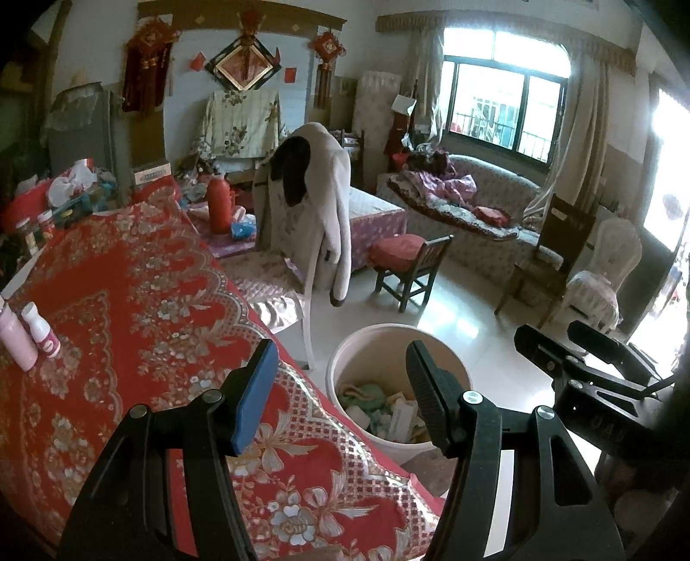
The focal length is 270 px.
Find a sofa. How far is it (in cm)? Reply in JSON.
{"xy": [478, 200], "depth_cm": 248.0}
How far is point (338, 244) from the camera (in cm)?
83.3
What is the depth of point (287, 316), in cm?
94.2
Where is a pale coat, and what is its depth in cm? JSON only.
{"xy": [311, 194], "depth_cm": 74.4}
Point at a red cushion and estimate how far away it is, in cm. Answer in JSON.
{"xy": [410, 259], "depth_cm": 145.3}
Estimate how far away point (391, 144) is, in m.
3.022
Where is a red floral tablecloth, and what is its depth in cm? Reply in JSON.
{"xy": [130, 281], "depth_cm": 47.3}
